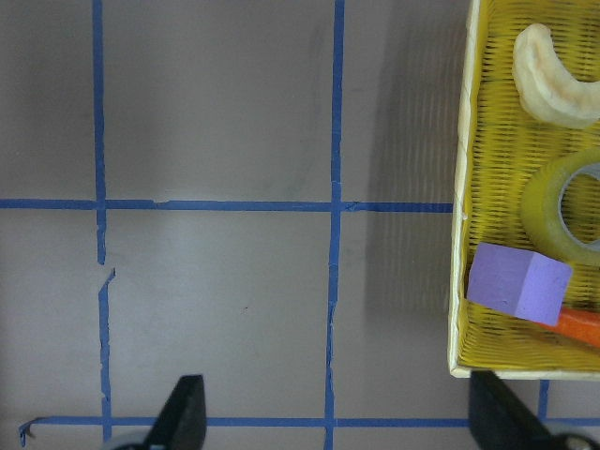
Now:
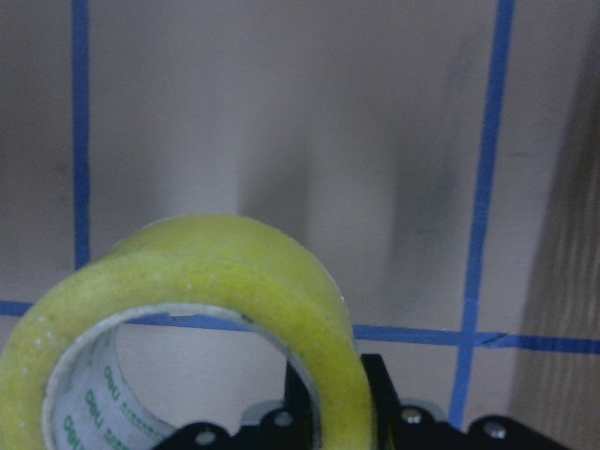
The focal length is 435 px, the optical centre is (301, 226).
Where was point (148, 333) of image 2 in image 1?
[141, 213]
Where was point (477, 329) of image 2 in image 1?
[341, 200]
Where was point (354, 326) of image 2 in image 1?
[266, 202]
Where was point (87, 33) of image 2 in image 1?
[100, 33]
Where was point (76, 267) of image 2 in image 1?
[96, 175]
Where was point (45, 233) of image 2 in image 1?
[77, 154]
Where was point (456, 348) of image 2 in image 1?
[329, 213]
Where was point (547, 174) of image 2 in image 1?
[373, 102]
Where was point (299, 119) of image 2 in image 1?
[224, 77]
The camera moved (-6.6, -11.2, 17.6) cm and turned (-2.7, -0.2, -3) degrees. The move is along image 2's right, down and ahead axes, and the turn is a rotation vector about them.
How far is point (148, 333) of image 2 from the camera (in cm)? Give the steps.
Match in image 1: (141, 213)
Lens distortion: small
Without the rotation = (141, 213) rotated by (2.7, 0.2, 3) degrees = (144, 184)
Parallax in y = 184 − 333 = -149 px
Pixels from centre = 184 − 226 = -42 px
Depth = (focal length × move down − pixels from centre × move ahead) ÷ parallax = (435 × (-11.2) − (-42) × 17.6) ÷ (-149) = (-4872 − (-739.2)) ÷ (-149) = -4132.8 ÷ (-149) = 27.7 cm
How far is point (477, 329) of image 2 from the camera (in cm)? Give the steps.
Match in image 1: (341, 200)
Lens distortion: small
Without the rotation = (341, 200) rotated by (2.7, 0.2, 3) degrees = (345, 182)
Parallax in y = 182 − 329 = -147 px
Pixels from centre = 182 − 226 = -44 px
Depth = (focal length × move down − pixels from centre × move ahead) ÷ parallax = (435 × (-11.2) − (-44) × 17.6) ÷ (-147) = (-4872 − (-774.4)) ÷ (-147) = -4097.6 ÷ (-147) = 27.9 cm
